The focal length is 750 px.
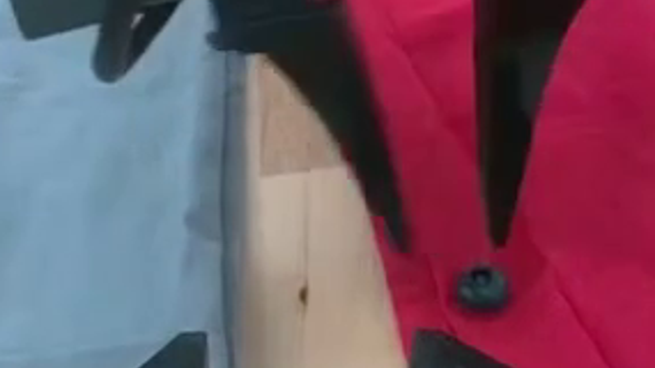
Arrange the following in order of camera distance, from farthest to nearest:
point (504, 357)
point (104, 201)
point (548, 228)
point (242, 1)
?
point (104, 201) > point (548, 228) > point (504, 357) > point (242, 1)

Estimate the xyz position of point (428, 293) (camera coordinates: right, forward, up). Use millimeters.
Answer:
(29, 222, -32)

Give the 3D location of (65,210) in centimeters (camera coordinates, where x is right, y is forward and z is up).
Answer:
(-9.2, 25.2, -0.9)

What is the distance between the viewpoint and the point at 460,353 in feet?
0.318

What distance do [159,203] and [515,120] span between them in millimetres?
121

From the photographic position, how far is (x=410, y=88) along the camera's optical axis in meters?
0.267

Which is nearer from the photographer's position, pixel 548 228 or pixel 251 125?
pixel 548 228

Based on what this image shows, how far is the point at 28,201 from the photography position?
0.841 feet

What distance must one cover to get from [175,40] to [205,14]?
1.7 centimetres

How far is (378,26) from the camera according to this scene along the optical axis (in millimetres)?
286

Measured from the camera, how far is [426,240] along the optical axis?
0.231 m

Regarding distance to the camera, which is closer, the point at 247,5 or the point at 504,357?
the point at 247,5

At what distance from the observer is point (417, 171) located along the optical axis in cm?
24.6

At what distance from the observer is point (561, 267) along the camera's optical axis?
0.222 meters

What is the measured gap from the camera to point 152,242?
0.782ft

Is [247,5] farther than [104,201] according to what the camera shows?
No

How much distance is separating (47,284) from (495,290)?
13.9 centimetres

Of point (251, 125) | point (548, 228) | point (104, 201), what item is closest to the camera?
point (548, 228)

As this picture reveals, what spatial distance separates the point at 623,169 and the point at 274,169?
11.1cm

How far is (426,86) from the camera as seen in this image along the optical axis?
26.7 cm

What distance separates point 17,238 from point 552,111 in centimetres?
18.4

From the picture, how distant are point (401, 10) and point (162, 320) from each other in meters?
0.149

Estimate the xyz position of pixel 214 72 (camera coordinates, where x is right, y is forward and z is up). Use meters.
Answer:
(-0.044, 0.285, 0.042)
